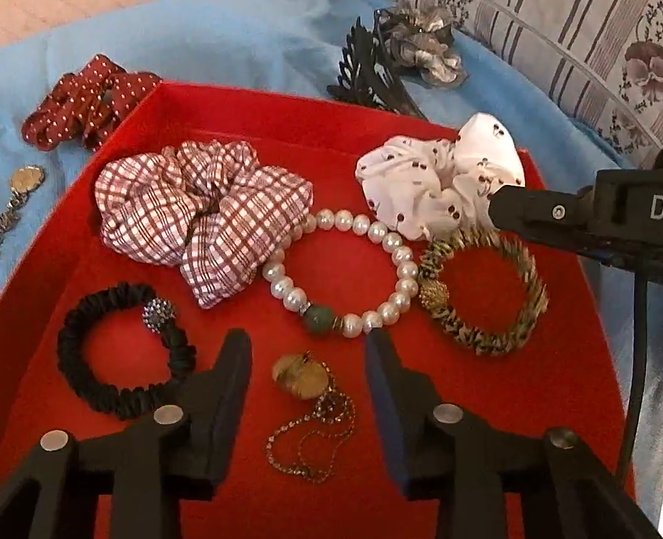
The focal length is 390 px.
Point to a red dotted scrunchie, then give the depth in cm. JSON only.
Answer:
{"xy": [84, 107], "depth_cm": 18.4}

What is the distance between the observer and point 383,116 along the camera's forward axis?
0.698 feet

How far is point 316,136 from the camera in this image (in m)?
0.226

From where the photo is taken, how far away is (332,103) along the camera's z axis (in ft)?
0.686

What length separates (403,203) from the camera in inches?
6.85

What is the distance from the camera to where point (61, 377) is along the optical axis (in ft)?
0.390

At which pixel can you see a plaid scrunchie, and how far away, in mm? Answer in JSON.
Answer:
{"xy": [205, 215], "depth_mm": 150}

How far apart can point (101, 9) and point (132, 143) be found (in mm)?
367

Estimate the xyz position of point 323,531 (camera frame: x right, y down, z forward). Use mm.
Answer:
(-1, 88, 110)

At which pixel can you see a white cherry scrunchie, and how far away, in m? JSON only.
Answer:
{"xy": [433, 183], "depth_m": 0.182}

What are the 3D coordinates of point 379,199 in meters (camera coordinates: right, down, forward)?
(0.023, -0.033, 0.183)

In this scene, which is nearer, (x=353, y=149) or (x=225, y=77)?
(x=353, y=149)

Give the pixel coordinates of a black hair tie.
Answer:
(122, 361)

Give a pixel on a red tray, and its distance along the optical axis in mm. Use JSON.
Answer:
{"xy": [20, 323], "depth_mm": 111}

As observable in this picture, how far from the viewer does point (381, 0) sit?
1.467 ft

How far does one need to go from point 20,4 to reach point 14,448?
494 millimetres

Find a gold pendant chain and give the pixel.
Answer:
(309,379)

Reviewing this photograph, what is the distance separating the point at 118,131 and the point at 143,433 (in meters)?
0.156

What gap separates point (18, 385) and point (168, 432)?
97 mm

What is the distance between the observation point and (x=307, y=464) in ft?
0.405

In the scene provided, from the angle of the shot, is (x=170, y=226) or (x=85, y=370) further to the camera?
(x=170, y=226)

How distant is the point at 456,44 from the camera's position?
349mm
